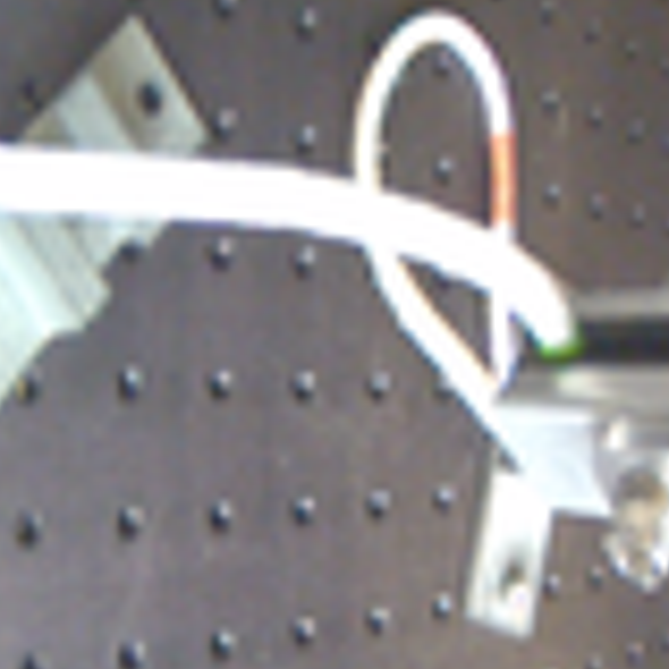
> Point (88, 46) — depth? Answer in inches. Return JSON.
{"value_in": 8.0}
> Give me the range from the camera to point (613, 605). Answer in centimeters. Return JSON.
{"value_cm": 31.2}
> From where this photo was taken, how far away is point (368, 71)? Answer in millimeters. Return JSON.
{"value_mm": 253}
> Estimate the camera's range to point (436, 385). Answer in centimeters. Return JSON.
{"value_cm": 26.4}
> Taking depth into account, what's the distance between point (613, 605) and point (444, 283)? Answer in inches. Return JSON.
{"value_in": 4.7}
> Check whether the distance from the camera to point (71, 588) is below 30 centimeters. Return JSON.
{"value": true}
